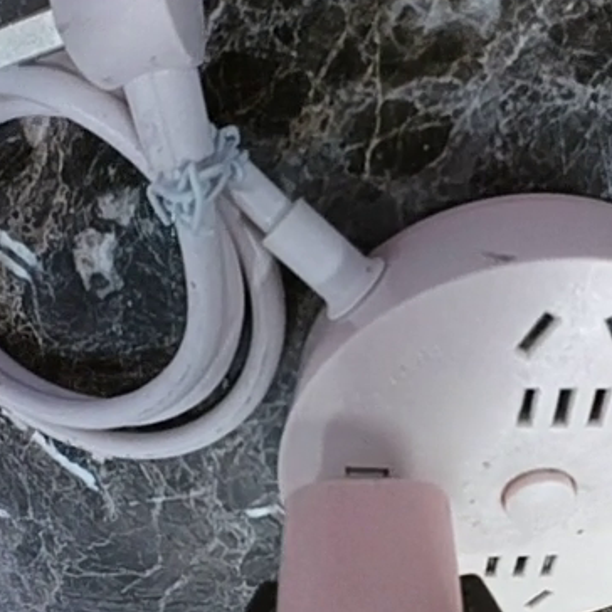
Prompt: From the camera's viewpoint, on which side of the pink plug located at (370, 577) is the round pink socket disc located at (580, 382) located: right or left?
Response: right

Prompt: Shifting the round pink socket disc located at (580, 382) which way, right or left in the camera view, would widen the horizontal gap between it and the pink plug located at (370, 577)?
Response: right

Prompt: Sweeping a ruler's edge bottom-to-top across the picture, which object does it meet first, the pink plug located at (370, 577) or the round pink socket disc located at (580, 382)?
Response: the pink plug

